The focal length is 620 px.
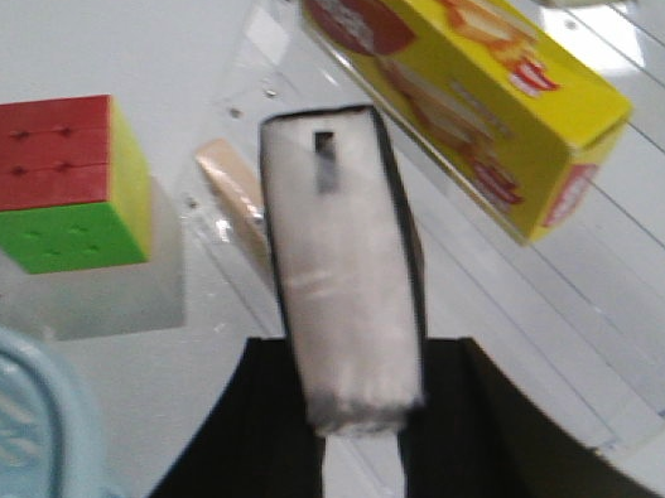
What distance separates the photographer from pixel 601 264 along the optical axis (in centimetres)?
48.3

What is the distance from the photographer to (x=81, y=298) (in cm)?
46.6

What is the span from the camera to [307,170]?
94mm

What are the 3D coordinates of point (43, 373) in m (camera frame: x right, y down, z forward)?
(-0.113, 0.049, 0.251)

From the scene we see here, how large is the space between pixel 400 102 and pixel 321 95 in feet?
0.292

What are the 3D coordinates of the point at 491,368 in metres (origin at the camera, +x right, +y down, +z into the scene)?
(0.026, 0.020, 0.102)

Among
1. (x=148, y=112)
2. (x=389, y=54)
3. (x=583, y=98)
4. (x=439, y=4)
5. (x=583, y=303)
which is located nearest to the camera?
(x=583, y=98)

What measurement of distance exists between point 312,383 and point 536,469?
0.032m

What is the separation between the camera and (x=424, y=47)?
0.287m

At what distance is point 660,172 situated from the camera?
52.4 centimetres

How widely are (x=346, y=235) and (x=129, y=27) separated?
57.2cm

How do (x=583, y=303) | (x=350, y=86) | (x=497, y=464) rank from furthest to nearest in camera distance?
(x=583, y=303)
(x=350, y=86)
(x=497, y=464)

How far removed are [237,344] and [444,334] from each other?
5.90 inches

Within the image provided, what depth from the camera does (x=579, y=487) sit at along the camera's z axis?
7.5 centimetres

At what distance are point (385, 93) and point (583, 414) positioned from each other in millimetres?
260

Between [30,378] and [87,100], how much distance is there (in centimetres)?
24.4

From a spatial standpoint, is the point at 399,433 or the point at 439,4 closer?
the point at 399,433

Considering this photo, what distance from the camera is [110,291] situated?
18.44 inches

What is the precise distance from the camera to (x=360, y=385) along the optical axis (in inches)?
3.56

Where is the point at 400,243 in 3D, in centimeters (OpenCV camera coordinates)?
(1.0, -0.1, 9.3)

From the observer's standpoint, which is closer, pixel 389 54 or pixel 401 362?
pixel 401 362

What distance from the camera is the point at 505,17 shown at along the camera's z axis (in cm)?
27.4

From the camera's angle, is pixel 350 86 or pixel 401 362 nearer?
pixel 401 362
